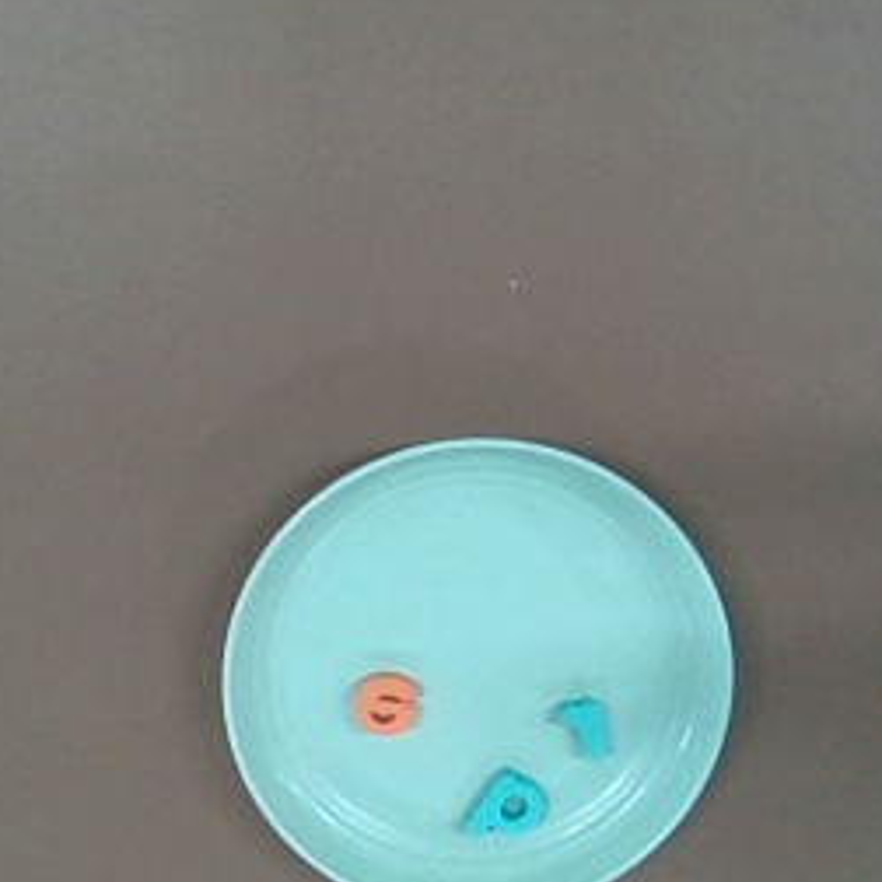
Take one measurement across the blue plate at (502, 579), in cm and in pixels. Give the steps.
Actual size ≈ 19.8 cm
Opposite edges: (225, 680), (733, 680)
Apparent size = 733 − 225 = 508 px
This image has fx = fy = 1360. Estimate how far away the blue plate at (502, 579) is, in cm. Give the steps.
Depth = focal length × actual size ÷ apparent size = 1360 × 19.8 ÷ 508 = 53.0 cm
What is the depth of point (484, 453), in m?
0.513
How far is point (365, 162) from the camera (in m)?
0.502
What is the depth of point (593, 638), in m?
0.543
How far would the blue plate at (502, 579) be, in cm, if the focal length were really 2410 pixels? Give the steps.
Depth = focal length × actual size ÷ apparent size = 2410 × 19.8 ÷ 508 = 93.9 cm
